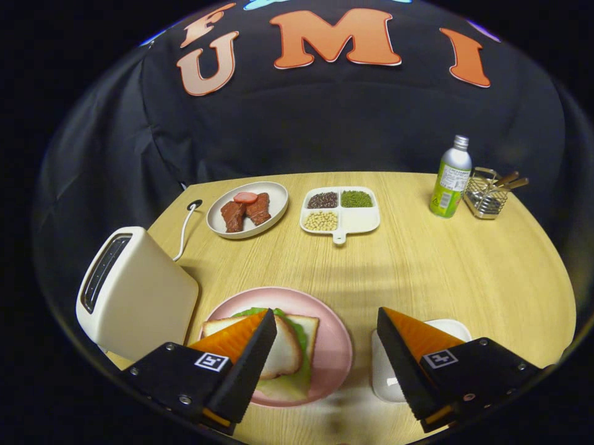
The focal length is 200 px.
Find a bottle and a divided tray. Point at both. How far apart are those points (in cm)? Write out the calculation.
Bottle: pixel (451, 179), depth ≈ 33.1 cm
Divided tray: pixel (361, 219), depth ≈ 39.6 cm
Offset across the image ≈ 19.8 cm
Depth offset = 39.6 − 33.1 = 6.5 cm
Total distance = √(offset across the image² + depth offset²) = √(19.8² + 6.5²) = 20.8 cm
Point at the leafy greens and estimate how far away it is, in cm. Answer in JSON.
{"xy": [298, 333], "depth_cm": 21.8}
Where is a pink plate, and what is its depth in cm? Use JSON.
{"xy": [338, 346], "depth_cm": 21.3}
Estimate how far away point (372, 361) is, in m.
0.201
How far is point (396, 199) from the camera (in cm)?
46.6
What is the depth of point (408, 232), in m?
0.379
